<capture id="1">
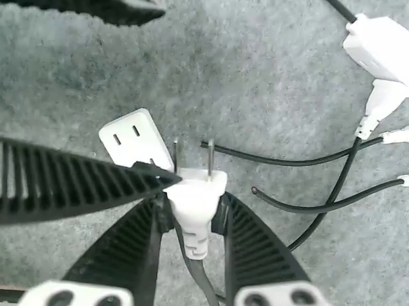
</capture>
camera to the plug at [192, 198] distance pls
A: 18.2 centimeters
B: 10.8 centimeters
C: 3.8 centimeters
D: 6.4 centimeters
B
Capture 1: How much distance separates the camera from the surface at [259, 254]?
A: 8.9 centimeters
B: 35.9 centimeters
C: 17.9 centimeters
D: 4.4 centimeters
A
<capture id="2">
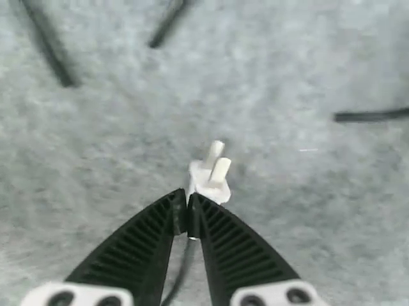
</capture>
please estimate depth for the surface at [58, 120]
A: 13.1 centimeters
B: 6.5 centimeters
A
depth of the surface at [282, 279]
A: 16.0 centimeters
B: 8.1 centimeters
B
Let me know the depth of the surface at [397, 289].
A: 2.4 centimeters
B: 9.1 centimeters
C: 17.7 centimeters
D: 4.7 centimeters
C
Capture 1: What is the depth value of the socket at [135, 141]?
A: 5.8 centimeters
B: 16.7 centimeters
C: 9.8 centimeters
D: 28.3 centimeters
B
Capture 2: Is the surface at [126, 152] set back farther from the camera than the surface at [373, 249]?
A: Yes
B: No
B
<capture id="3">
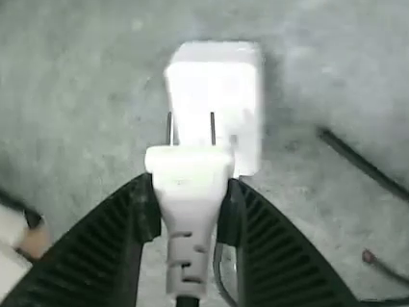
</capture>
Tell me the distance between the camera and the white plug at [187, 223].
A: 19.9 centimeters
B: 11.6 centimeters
B
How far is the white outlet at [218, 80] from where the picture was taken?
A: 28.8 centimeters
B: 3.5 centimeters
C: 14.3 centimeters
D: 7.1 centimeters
C
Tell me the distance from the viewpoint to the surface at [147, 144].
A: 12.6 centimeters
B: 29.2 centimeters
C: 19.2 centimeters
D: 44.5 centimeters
C
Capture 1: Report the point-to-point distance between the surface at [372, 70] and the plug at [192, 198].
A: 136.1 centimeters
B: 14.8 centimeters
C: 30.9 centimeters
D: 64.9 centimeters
B
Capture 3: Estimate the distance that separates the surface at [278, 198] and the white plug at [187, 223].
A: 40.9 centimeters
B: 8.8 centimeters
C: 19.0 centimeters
B
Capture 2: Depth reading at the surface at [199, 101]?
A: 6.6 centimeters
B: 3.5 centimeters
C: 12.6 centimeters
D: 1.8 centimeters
C
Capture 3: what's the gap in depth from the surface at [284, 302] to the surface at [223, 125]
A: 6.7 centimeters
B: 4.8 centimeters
A
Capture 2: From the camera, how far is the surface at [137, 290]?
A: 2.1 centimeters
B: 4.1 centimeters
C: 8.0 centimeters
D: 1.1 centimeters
C
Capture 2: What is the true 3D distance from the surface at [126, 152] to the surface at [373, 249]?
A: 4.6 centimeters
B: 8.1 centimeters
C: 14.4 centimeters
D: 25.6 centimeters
C
